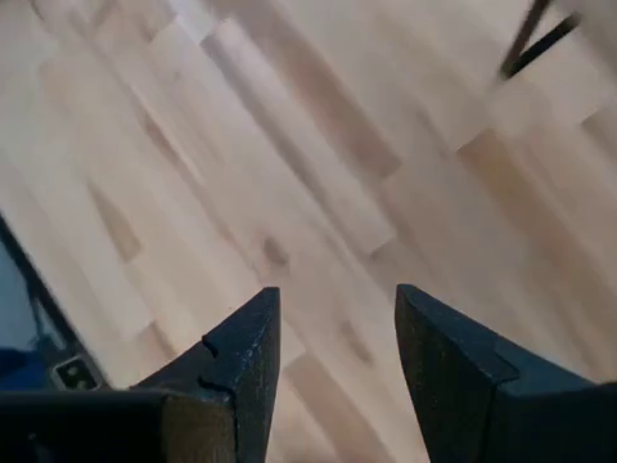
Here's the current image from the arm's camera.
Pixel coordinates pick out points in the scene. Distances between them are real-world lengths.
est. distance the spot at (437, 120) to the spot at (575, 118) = 115 mm.
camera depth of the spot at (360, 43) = 398 mm.
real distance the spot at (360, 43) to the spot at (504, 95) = 141 mm.
